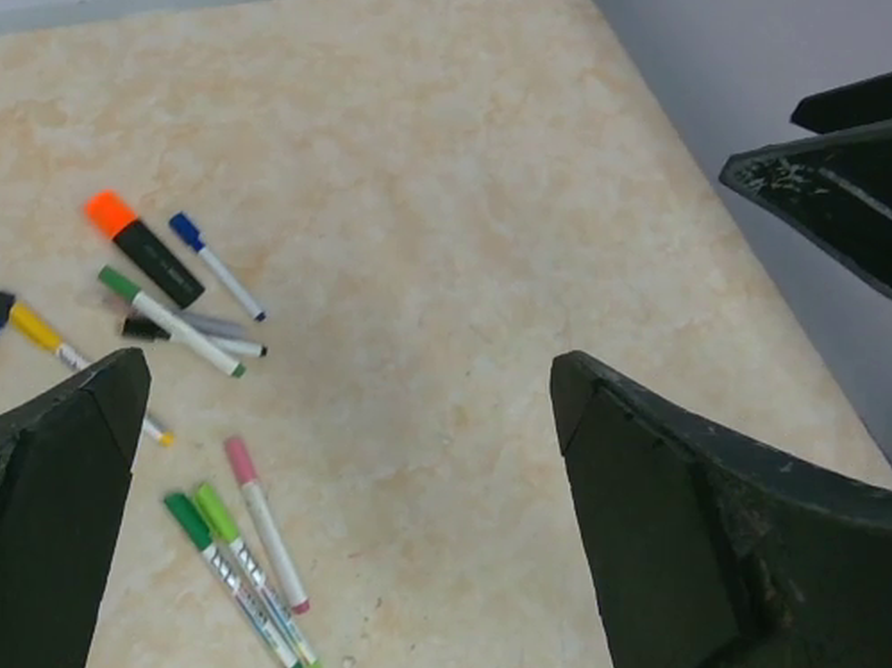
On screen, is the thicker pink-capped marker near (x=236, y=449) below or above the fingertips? below
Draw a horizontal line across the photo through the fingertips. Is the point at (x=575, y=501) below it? yep
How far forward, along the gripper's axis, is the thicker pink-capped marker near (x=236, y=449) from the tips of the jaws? 5.6 inches
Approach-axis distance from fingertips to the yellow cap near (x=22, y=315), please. 7.9 inches
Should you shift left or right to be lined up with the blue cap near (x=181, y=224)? left
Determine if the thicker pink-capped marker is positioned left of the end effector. yep
